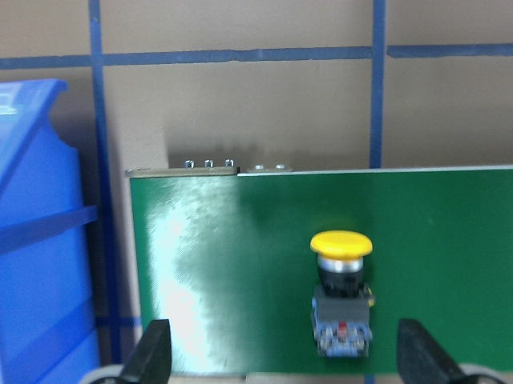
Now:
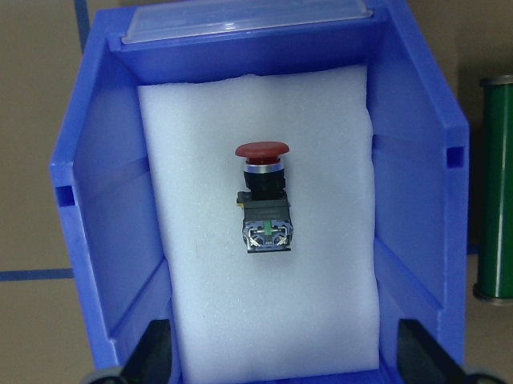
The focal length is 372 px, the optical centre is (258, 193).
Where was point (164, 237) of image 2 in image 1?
out of view
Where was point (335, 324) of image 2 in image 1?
out of view
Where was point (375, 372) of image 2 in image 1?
out of view
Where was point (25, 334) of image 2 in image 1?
out of view
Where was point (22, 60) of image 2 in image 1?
out of view
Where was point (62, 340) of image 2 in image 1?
out of view
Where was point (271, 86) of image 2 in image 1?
out of view
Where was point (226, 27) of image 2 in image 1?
out of view
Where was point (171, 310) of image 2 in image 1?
out of view
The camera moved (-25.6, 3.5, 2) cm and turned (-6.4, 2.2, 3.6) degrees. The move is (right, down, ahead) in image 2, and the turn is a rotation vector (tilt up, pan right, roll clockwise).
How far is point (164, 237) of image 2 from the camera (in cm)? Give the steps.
Same point in image 1: out of view, so can't triangulate
Depth ≈ 29.8 cm
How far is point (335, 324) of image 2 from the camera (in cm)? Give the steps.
Same point in image 1: out of view, so can't triangulate
Depth ≈ 31.3 cm
